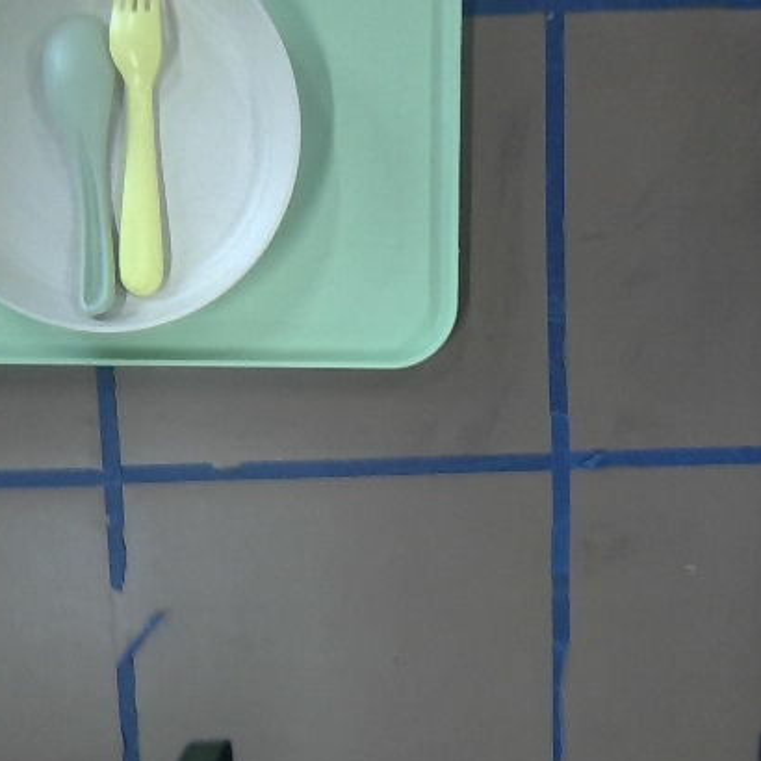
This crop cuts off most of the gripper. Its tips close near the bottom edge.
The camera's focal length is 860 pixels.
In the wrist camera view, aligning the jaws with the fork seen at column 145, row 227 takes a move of 159 millimetres to the left and 141 millimetres up.
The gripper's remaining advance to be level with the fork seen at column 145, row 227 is 298 millimetres.
